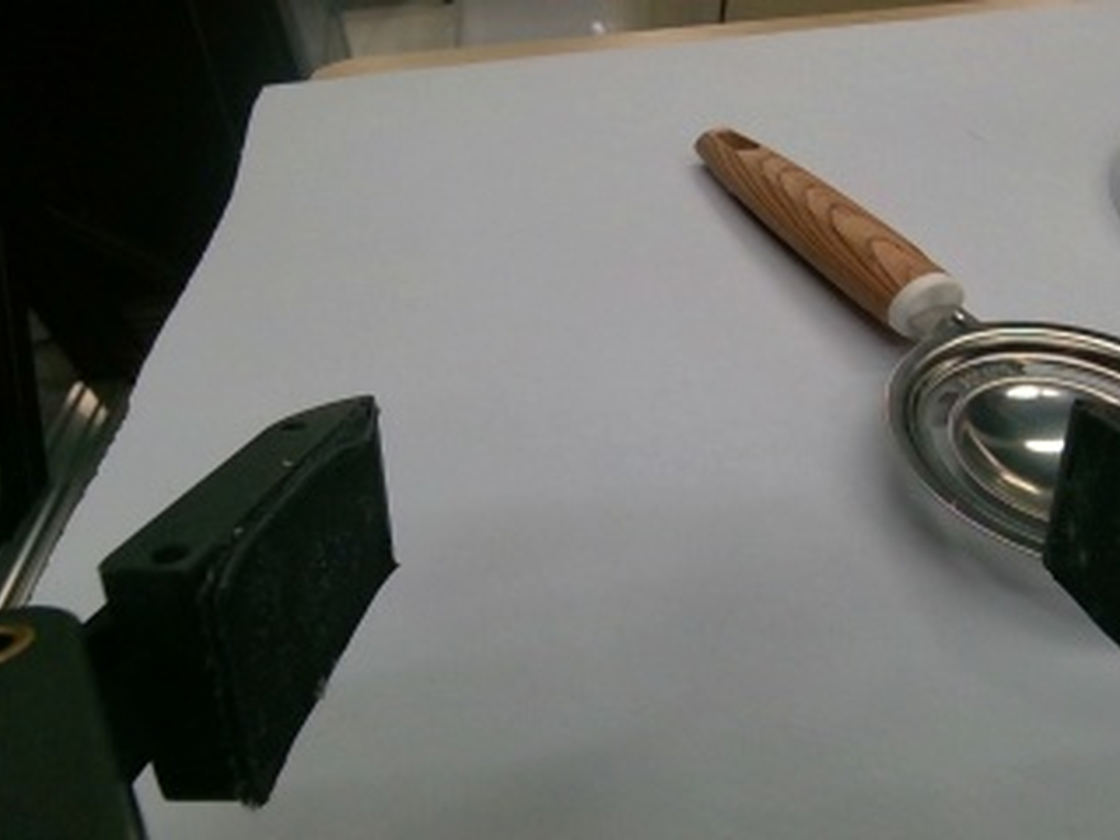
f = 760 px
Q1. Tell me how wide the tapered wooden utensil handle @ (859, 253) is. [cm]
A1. 2 centimetres

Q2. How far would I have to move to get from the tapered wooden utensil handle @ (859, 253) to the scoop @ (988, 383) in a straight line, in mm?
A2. 51 millimetres

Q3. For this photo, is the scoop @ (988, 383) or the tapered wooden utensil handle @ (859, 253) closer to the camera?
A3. the scoop

